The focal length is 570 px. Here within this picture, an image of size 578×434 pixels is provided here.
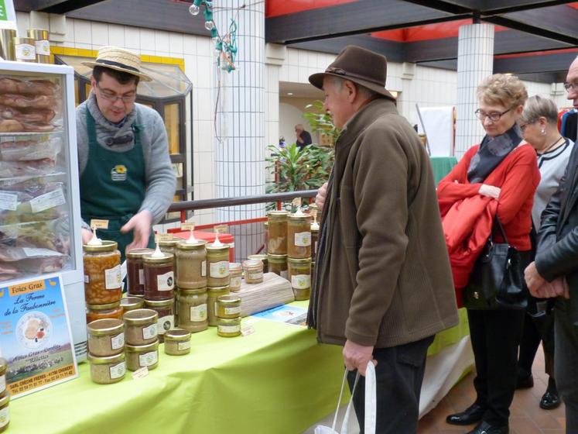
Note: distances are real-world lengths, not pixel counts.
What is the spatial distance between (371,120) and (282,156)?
4905 millimetres

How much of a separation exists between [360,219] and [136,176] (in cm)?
124

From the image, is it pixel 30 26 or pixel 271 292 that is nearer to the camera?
pixel 271 292

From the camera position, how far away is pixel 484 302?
9.00 ft

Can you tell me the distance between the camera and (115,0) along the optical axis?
23.3 feet

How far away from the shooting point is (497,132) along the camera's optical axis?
9.16 ft

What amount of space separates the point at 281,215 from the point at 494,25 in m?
7.40

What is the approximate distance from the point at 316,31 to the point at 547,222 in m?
6.07

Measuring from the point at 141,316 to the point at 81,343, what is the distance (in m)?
0.22

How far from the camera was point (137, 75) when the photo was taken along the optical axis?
2.36 meters

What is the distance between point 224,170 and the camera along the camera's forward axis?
595cm

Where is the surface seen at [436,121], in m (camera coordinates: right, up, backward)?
(2.18, 1.42, -8.52)

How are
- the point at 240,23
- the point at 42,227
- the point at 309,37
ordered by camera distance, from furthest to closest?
the point at 309,37 > the point at 240,23 > the point at 42,227

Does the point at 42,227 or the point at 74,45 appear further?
the point at 74,45

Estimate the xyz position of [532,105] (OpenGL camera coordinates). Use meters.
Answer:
(1.44, 0.66, -3.40)

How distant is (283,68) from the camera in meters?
9.32

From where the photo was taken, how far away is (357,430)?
2.65 meters

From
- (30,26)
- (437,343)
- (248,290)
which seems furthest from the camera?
(30,26)

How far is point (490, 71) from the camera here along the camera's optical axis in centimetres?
859

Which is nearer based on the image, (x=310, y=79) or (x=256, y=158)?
(x=310, y=79)

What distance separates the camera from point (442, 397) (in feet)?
11.8

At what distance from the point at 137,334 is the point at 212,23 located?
3.34 m

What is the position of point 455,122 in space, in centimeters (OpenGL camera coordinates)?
(254, 144, -879)
